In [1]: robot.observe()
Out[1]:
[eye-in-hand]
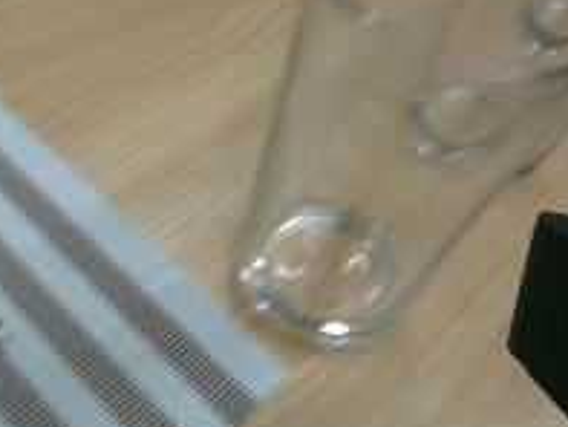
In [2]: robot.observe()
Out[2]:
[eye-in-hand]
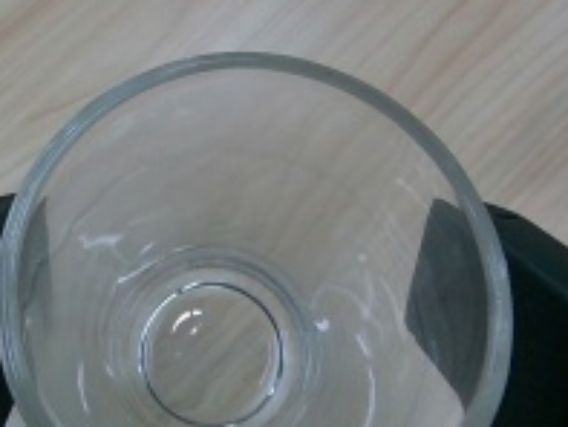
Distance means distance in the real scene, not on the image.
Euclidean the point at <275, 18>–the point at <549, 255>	228mm
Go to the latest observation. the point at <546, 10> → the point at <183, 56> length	169mm
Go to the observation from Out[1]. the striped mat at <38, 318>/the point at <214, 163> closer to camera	the striped mat at <38, 318>
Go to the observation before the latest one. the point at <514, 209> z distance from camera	263mm
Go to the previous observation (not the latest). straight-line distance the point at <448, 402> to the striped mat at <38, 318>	128mm
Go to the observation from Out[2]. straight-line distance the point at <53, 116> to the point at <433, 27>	177mm
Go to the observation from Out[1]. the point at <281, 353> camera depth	197mm
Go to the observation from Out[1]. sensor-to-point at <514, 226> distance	257mm
